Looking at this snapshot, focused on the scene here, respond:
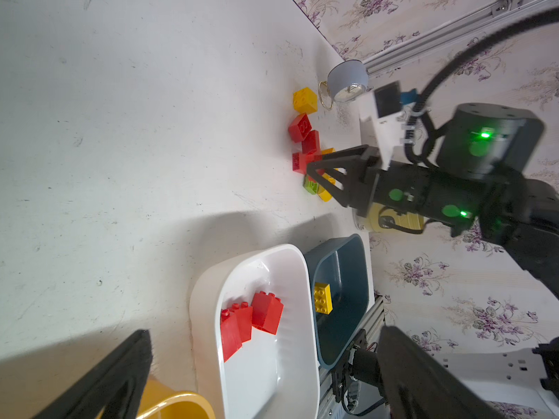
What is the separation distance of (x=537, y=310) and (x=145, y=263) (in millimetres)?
914

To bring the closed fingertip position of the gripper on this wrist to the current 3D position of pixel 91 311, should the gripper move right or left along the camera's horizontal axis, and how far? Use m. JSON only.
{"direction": "left", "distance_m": 0.150}

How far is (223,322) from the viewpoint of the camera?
256mm

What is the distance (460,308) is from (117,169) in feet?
3.00

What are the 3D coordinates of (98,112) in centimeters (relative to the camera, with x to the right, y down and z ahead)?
(-16.1, -8.0, 19.9)

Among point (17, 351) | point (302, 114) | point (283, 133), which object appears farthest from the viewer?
point (302, 114)

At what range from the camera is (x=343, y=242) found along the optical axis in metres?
0.45

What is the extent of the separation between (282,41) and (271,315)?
0.45 meters

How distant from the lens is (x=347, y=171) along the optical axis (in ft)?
1.08

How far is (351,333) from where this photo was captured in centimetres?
44.8

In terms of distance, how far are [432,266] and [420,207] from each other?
1.890 ft

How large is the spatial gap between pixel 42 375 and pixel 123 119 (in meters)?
0.20

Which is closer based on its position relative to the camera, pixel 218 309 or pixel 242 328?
pixel 218 309

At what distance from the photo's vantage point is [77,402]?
0.06 metres

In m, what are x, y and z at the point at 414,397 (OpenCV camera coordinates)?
(0.043, 0.057, 0.079)

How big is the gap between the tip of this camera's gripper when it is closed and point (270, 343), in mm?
300

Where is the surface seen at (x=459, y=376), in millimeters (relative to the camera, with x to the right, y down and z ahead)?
(306, 267, 423)

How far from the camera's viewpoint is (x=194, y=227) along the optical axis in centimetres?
26.9

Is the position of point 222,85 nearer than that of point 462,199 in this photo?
No

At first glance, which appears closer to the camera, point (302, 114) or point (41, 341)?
point (41, 341)

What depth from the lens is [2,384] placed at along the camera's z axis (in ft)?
0.48

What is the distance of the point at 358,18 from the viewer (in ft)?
2.10

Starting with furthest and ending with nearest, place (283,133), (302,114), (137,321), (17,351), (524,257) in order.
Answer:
(302,114), (283,133), (524,257), (137,321), (17,351)

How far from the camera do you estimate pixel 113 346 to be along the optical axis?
0.20 metres

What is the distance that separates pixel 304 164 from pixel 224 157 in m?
0.18

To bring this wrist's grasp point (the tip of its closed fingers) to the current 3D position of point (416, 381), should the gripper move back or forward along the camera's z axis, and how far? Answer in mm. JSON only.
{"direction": "back", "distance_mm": 19}

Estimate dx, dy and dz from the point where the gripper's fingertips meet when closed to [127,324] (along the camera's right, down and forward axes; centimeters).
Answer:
(-13.2, 4.8, 11.3)
